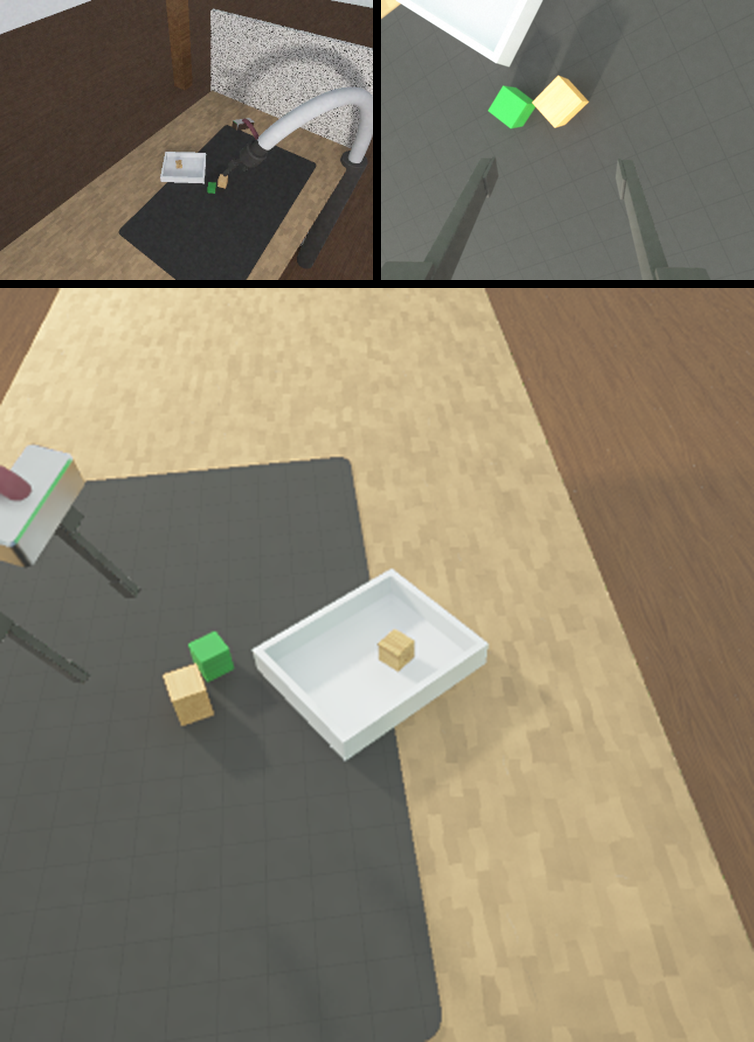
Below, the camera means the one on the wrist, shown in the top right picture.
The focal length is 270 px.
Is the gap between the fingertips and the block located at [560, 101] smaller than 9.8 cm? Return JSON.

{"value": true}

